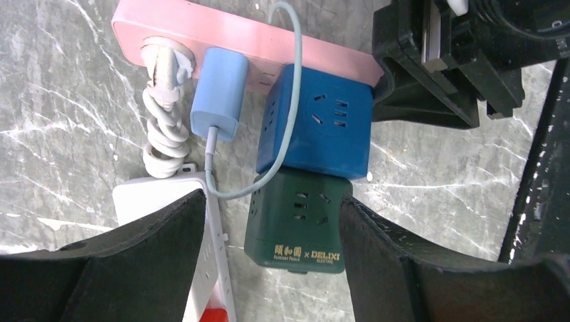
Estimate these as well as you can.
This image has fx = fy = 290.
If the light blue plug and the blue cube @ 329,147 got mixed up and traded places, where would the light blue plug sit relative to the blue cube @ 329,147 afterward, right or left? Answer: right
In a frame centered on the light blue plug with image x pointing right, is the x coordinate of the blue cube @ 329,147 negative or positive? Answer: positive
